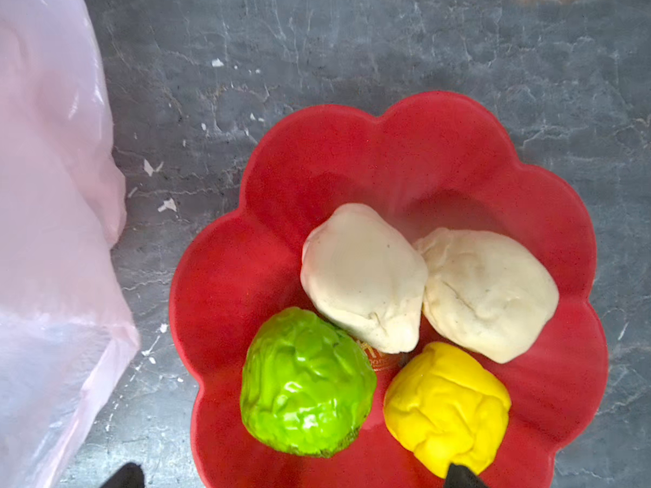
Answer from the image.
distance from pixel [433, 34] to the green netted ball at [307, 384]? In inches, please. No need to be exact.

about 9 in

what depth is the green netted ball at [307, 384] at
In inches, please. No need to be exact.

about 7 in

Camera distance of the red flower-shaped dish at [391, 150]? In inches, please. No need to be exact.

about 9 in

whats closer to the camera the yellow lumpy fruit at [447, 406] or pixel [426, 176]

the yellow lumpy fruit at [447, 406]

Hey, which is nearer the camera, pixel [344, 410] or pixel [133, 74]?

pixel [344, 410]

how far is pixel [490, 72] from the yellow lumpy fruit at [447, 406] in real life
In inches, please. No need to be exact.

about 9 in

